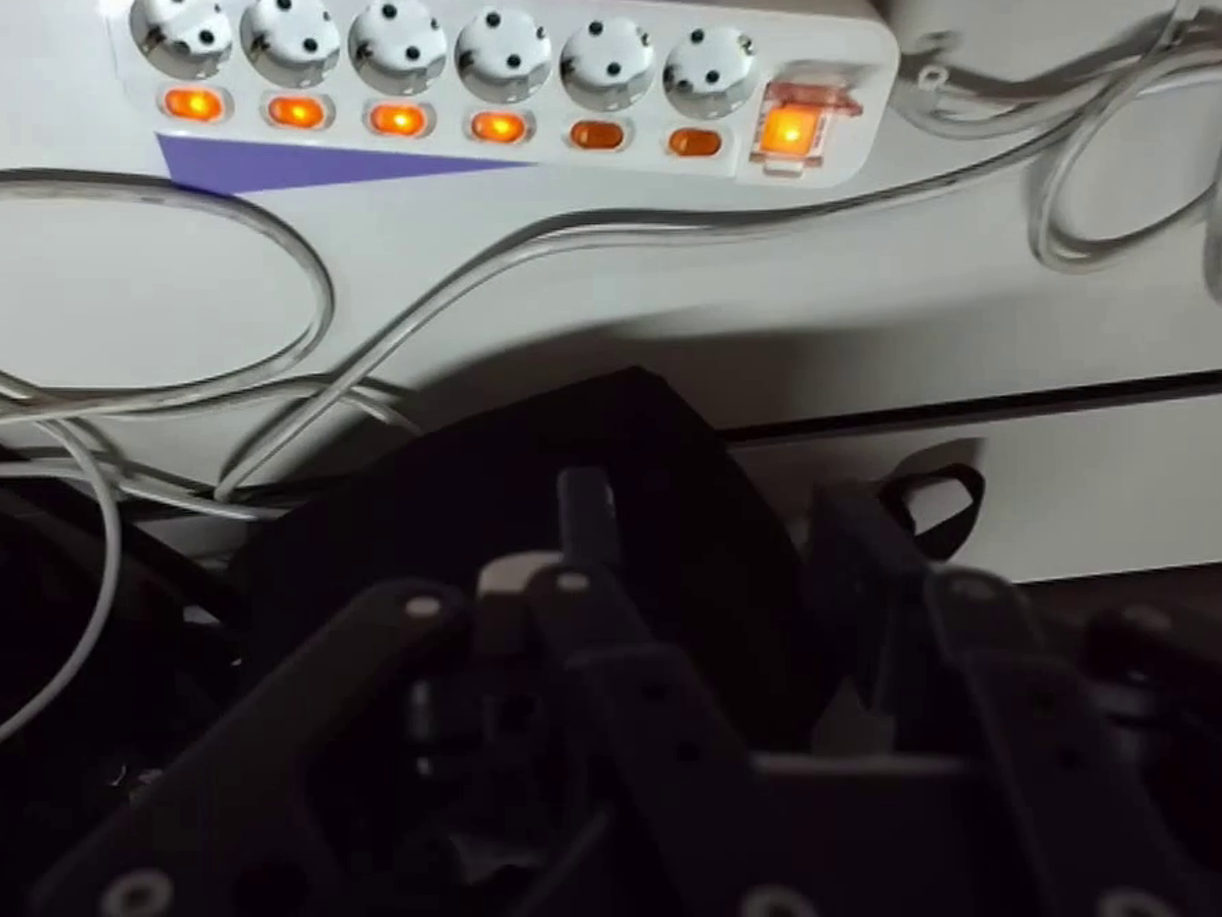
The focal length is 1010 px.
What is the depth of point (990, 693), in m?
0.10
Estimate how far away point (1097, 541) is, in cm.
66.1
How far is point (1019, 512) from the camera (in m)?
0.64
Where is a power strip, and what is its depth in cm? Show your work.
Location: (285, 44)
Edge pixels: (109, 29), (890, 94)
Span in the image = √((890 - 109)² + (94 - 29)²) = 784 px
Actual span ≈ 31.1 cm
Depth = focal length × actual span / span in the image = 1010 × 31.1 / 784 = 40.1 cm
